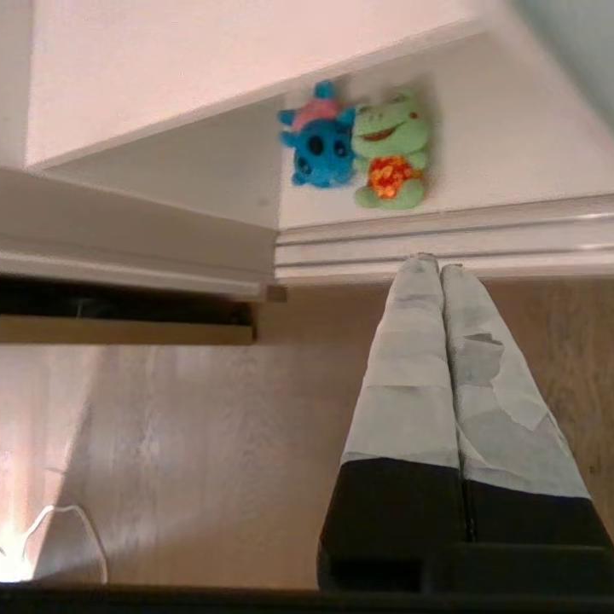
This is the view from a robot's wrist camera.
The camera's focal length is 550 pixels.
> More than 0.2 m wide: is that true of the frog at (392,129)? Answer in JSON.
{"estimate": false}
